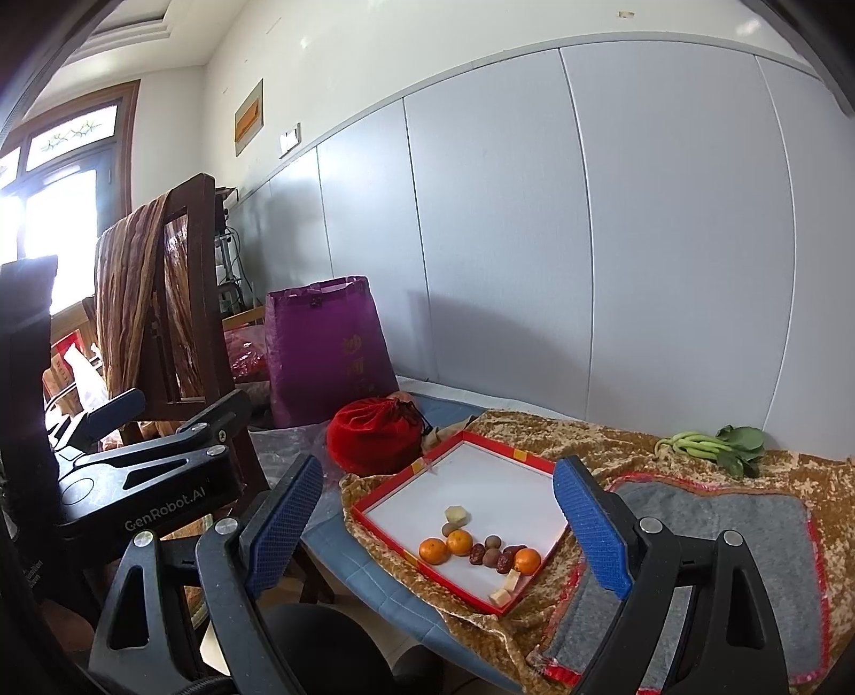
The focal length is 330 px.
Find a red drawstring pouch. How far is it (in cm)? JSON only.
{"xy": [375, 435], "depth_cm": 53.8}
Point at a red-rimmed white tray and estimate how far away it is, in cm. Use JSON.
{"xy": [503, 486], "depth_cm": 50.0}
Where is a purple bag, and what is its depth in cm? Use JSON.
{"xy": [327, 355], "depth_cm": 60.1}
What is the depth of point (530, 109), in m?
0.456
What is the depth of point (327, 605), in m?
0.630
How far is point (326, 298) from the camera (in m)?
0.554
